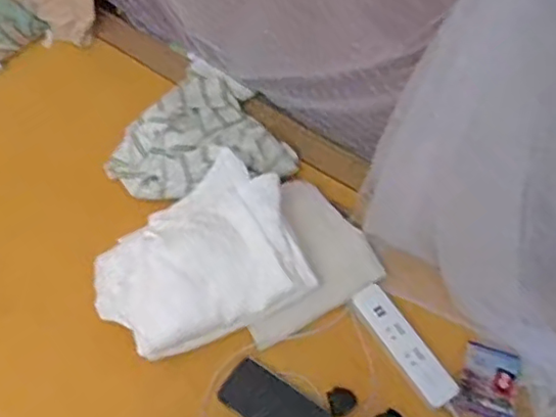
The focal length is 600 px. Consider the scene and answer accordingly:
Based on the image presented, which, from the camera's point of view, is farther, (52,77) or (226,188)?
(52,77)

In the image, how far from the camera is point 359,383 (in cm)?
81.6

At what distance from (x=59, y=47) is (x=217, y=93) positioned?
35.9 centimetres

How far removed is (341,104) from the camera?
0.847 metres

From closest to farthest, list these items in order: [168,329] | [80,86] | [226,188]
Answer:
[168,329] < [226,188] < [80,86]

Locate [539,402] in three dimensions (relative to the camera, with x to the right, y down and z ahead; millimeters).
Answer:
(351, 261, 814)

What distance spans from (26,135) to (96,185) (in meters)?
0.172

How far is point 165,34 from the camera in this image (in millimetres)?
1094

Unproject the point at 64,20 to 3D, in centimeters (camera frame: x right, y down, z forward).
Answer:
(-39.1, -34.4, 110.1)

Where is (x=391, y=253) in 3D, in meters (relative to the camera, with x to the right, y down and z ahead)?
(0.164, 0.066, 0.869)

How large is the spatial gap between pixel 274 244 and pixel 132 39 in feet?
1.734

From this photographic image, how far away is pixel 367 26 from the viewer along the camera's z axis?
624mm

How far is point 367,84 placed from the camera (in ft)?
2.430

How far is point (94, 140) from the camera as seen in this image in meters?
1.196

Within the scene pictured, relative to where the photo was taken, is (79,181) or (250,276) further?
(79,181)

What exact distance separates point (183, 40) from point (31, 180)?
43.9 cm

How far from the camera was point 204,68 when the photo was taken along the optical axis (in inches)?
41.51

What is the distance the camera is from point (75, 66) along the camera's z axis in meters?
1.156

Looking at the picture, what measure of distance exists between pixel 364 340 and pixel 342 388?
72 millimetres

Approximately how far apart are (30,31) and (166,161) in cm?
43.2

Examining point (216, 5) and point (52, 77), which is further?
point (52, 77)

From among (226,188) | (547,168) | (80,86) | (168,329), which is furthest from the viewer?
(80,86)

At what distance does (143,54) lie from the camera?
111.9 centimetres
